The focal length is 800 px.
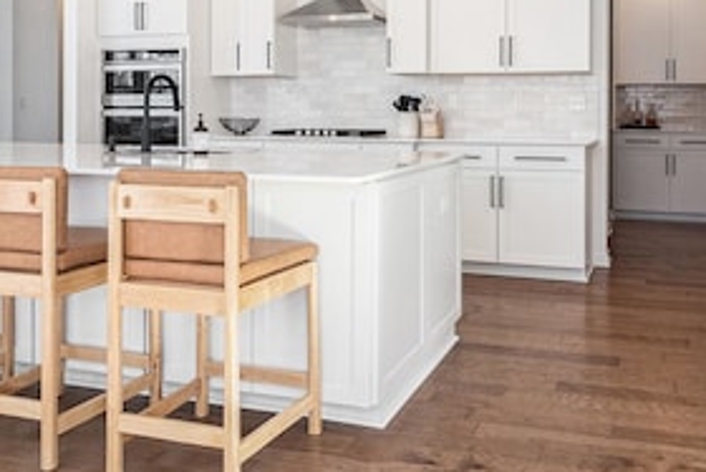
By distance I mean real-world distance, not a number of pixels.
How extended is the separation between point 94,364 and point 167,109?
3196mm

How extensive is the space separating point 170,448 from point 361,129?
3750 mm

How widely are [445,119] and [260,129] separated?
1557mm

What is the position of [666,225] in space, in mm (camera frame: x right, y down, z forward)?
(3098, -110, 7728)

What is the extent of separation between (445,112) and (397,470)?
3.90 m

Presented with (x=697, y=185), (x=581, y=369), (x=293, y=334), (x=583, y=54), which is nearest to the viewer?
(x=293, y=334)

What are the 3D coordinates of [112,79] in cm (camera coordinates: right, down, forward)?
(-188, -124, 631)

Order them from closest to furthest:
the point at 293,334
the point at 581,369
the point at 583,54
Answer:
the point at 293,334 < the point at 581,369 < the point at 583,54

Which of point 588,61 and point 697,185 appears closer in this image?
point 588,61

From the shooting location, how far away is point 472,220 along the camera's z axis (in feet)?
17.4

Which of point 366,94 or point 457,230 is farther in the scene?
point 366,94

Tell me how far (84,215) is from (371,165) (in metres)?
1.18

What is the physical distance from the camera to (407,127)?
225 inches

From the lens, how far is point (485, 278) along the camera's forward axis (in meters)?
5.29

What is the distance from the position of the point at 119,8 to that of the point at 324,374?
4354 millimetres

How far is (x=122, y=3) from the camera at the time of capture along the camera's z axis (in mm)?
6146

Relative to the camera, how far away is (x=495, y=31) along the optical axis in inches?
212

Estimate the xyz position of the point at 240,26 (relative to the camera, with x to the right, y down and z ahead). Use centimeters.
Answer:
(-85, -162, 605)

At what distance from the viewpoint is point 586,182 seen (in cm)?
506

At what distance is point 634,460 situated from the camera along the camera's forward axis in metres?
2.52

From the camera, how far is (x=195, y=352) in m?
3.01

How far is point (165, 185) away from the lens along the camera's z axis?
2293 mm
